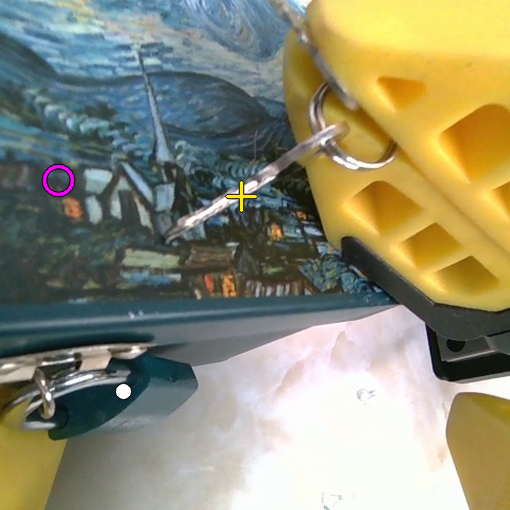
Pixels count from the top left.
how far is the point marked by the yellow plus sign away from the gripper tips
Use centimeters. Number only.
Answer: 5
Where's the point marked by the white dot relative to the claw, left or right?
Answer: left
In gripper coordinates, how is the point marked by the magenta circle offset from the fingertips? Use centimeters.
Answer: left: 2; up: 6; back: 2
